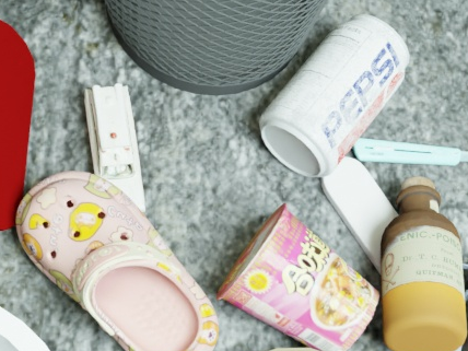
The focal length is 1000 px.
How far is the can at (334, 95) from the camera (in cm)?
87.7
